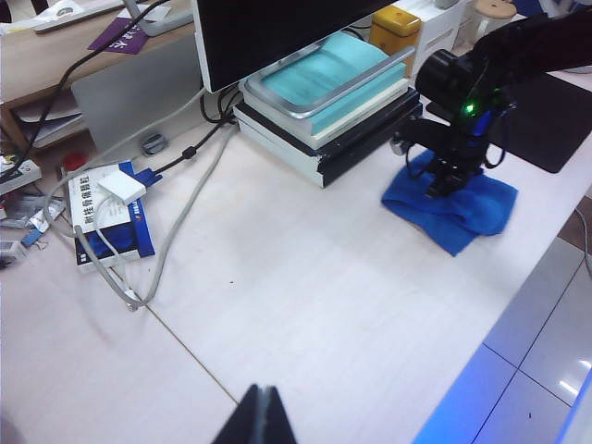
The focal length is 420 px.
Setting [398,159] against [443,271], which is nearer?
[443,271]

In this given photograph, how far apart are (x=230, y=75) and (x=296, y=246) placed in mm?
254

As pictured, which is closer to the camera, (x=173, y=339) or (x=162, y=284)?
(x=173, y=339)

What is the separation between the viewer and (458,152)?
576 mm

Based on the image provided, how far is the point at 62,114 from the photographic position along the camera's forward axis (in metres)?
0.66

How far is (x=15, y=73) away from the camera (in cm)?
64.6

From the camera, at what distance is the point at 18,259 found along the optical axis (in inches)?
23.03

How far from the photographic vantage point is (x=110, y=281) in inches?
21.14

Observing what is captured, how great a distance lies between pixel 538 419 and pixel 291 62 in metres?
1.20

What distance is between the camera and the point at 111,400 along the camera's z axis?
1.553ft

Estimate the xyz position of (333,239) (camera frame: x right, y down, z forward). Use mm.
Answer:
(45, 24, 633)

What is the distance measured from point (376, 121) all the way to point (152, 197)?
40.2 cm

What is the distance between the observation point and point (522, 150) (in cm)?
77.5

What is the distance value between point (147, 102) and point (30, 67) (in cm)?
18.1

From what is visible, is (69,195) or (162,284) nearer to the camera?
(162,284)

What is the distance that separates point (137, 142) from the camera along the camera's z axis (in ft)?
2.36

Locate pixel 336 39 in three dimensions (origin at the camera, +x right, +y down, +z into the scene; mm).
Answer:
(63, -359, 823)

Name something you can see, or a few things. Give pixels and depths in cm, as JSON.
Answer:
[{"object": "blue-and-white box", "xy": [102, 216], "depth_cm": 61.5}, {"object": "white table", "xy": [305, 278], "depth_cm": 58.5}, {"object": "blue rag", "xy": [462, 209], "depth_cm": 64.0}]
